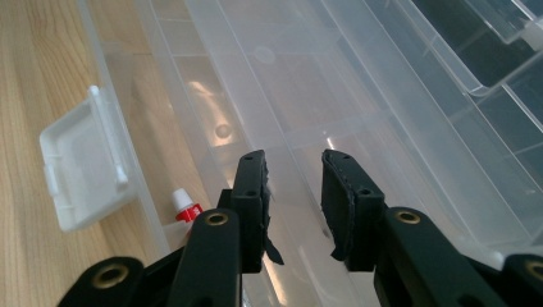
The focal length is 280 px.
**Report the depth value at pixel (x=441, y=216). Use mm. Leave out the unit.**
250

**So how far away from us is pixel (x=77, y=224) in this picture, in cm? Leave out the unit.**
15.3

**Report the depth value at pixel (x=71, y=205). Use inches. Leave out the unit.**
6.3

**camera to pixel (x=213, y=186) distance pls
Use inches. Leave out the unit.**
10.1

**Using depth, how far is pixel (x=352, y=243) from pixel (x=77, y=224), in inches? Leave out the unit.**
6.0

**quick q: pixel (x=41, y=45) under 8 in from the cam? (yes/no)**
no

